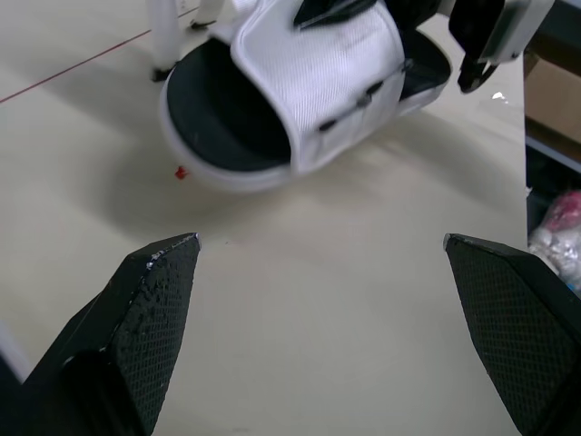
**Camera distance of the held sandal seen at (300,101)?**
Depth: 0.188 meters.

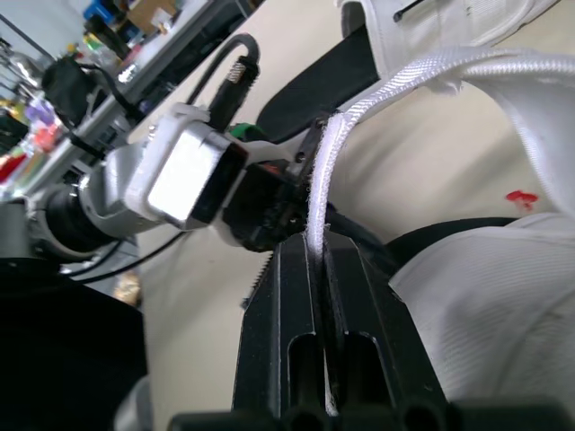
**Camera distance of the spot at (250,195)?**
Depth: 0.172 meters.

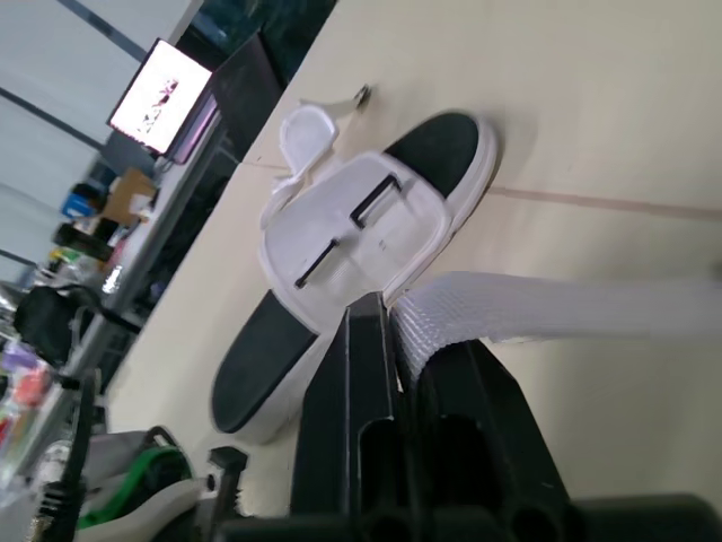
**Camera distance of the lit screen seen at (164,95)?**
Depth: 1.259 meters.

